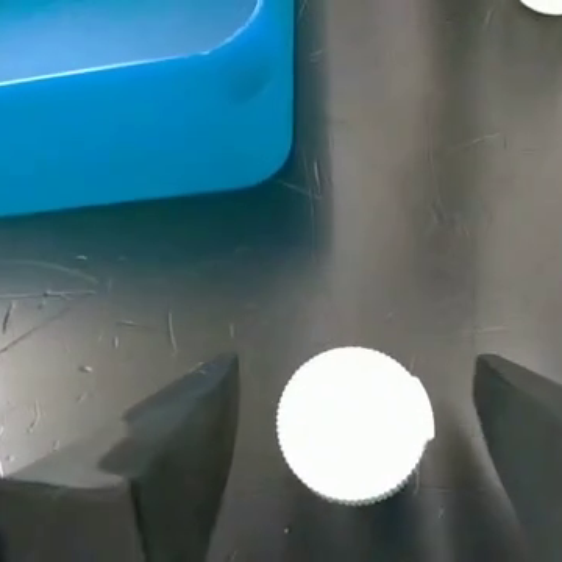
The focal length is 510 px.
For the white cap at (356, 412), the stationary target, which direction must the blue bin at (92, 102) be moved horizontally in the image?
right
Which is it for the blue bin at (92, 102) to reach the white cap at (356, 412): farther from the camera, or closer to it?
closer
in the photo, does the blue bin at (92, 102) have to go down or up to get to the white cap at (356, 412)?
down
